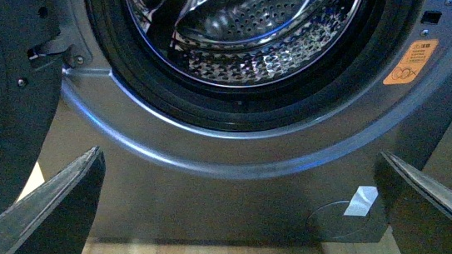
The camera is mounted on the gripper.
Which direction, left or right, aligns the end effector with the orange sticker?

right

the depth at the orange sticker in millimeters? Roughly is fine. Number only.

396

